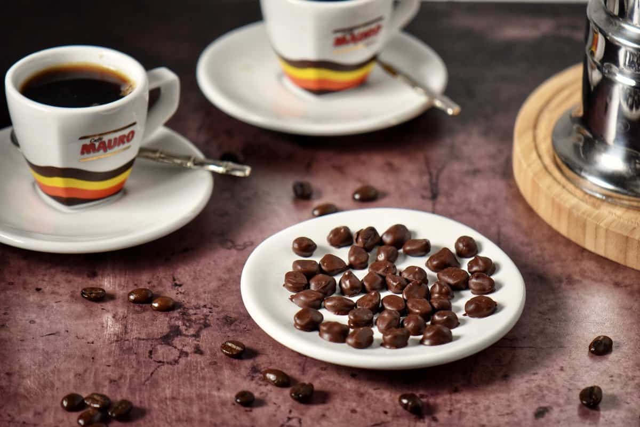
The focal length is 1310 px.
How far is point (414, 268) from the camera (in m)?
0.565
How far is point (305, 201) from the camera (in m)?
0.633
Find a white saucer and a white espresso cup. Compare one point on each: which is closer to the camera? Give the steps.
White saucer: pixel (376, 355), depth ≈ 52.0 cm
White espresso cup: pixel (86, 132), depth ≈ 57.3 cm
Depths: 52.0 < 57.3
Closer: white saucer
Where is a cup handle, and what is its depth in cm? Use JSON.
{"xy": [164, 99], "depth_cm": 62.5}
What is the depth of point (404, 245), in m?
0.582
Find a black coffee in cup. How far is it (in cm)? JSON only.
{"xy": [76, 85], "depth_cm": 59.9}
